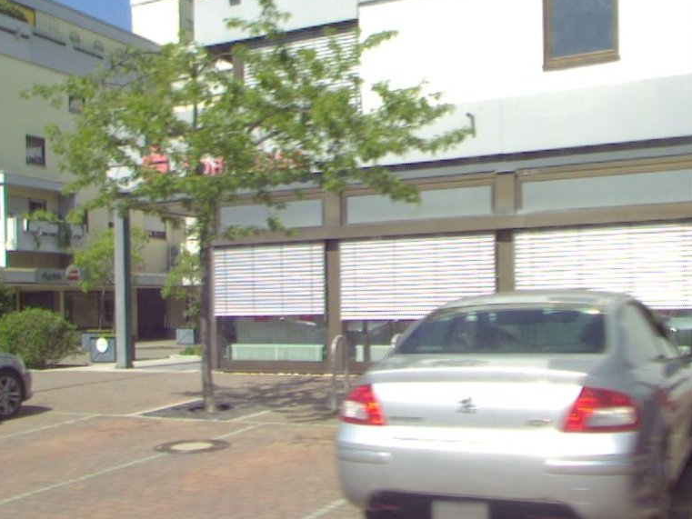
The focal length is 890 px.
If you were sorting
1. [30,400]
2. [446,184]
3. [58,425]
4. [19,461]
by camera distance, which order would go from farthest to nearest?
[446,184] → [30,400] → [58,425] → [19,461]

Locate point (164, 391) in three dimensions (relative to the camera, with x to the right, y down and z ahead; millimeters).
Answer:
(-2894, 2021, 13985)

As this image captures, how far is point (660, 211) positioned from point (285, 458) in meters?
7.85

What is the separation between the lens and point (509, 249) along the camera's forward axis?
14652mm

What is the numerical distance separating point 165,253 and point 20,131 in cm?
1130

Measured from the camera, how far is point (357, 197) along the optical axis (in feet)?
52.5

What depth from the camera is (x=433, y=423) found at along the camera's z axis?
15.4 ft

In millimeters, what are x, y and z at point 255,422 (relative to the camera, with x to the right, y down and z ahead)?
(-1083, 1866, 10522)

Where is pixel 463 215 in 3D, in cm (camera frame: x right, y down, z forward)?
(195, -69, 1510)

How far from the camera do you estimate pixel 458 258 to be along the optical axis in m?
15.0

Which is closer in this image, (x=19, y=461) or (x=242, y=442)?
(x=19, y=461)

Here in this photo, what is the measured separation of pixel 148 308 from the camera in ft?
166

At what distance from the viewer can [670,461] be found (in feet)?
17.2

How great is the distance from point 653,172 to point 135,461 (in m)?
9.19

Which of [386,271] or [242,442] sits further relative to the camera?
[386,271]

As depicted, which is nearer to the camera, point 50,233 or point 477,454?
point 477,454

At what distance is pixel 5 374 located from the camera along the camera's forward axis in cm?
1130

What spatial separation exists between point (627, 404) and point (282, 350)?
1250cm

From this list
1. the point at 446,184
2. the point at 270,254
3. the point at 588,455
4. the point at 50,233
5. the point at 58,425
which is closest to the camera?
the point at 588,455

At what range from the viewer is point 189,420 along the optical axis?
10813 mm

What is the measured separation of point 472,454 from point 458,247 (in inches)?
416

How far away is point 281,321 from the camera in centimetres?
1683

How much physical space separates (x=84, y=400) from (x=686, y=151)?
31.7 ft
